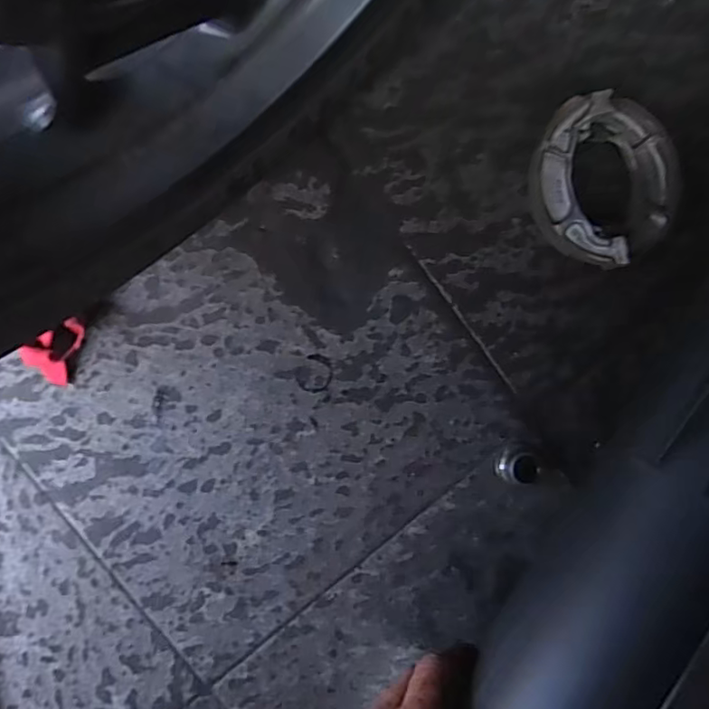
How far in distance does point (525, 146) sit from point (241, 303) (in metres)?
0.239

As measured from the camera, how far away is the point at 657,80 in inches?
18.15

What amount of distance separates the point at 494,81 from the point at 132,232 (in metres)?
0.297

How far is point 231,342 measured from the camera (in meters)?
0.412

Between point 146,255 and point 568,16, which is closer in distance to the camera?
point 146,255

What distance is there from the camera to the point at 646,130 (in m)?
0.436

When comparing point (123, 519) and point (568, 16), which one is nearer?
point (123, 519)

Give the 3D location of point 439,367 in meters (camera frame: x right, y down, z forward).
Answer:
(0.063, 0.010, 0.433)

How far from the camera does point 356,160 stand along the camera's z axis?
425 millimetres

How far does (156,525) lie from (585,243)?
14.03 inches

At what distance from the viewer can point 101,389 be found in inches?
15.74

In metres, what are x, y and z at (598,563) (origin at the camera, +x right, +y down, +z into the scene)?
(0.136, 0.117, 0.330)

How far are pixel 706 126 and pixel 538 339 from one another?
21.2 cm

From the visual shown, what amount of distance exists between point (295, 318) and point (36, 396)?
0.589 feet

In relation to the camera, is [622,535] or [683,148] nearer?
[622,535]

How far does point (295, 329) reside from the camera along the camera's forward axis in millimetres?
419

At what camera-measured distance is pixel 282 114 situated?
31.3 cm

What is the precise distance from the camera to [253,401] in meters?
0.414

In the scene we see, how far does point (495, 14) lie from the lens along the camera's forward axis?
43.7 centimetres

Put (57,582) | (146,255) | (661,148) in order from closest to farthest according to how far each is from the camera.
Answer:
(146,255) → (57,582) → (661,148)

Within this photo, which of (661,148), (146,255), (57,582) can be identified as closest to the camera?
(146,255)

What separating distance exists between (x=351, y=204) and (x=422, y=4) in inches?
6.03

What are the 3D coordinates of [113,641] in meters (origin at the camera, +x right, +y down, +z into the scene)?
(-0.163, 0.195, 0.401)
